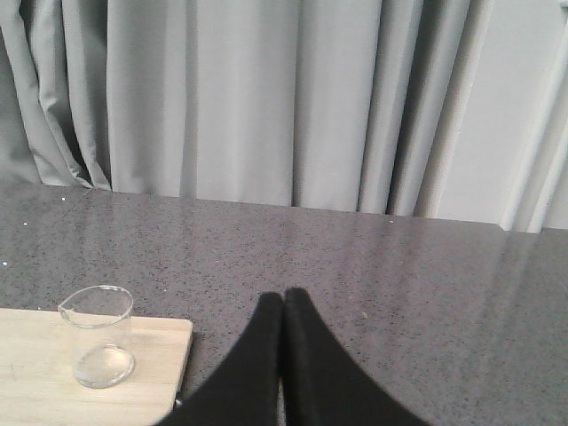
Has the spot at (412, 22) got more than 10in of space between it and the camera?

Yes.

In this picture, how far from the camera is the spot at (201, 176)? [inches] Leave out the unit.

28.6

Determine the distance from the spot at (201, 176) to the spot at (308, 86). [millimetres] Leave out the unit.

230

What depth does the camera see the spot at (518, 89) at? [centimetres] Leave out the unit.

64.6

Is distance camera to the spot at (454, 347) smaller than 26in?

Yes.

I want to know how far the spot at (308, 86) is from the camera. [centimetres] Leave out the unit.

66.5

